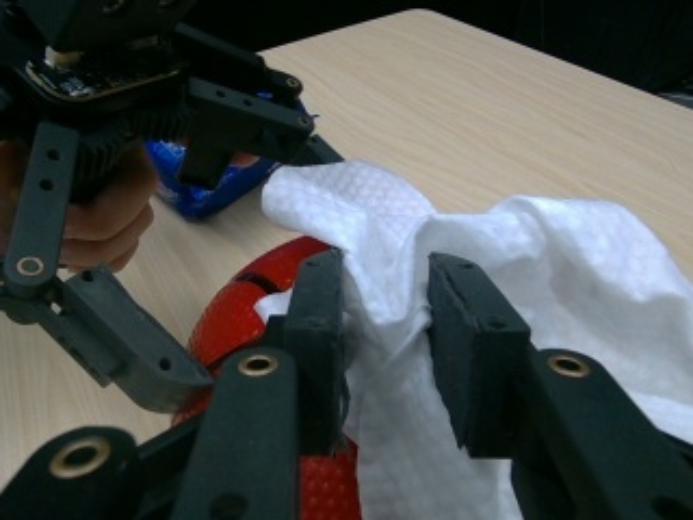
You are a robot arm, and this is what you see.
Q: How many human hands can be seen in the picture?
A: Just one
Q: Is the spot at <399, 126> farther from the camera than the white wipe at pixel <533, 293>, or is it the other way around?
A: the spot at <399, 126>
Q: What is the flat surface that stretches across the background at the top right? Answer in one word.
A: Table
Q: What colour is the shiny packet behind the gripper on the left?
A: The shiny packet is blue.
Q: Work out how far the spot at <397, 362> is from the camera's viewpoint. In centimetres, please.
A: approx. 9.7 cm
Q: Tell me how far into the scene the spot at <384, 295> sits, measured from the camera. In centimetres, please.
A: approx. 9.8 cm
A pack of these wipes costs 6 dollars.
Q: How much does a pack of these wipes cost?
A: 6 dollars
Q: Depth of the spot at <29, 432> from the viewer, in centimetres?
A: approx. 22.6 cm
